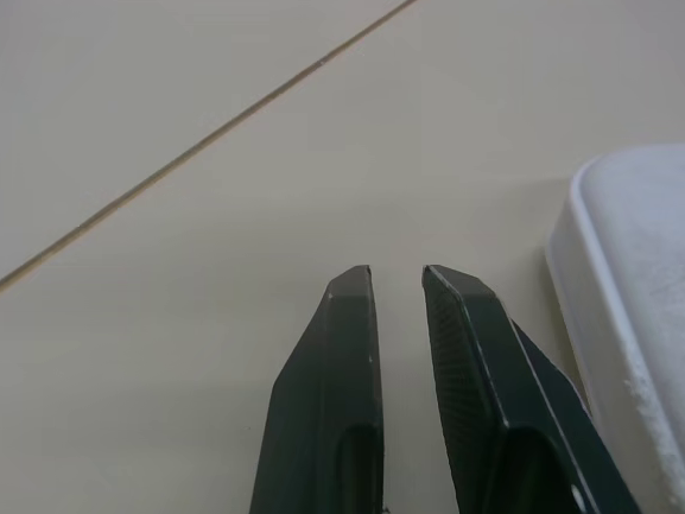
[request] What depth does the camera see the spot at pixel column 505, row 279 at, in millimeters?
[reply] ~114 mm.
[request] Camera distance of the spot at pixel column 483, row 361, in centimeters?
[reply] ~6.3 cm.
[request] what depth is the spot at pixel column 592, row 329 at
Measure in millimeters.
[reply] ~90 mm.
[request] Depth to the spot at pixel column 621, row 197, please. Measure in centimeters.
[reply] ~9.5 cm.
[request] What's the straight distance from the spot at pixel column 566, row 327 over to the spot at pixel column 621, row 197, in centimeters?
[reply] ~3.0 cm.
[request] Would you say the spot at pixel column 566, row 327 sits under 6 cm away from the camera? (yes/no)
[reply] No.
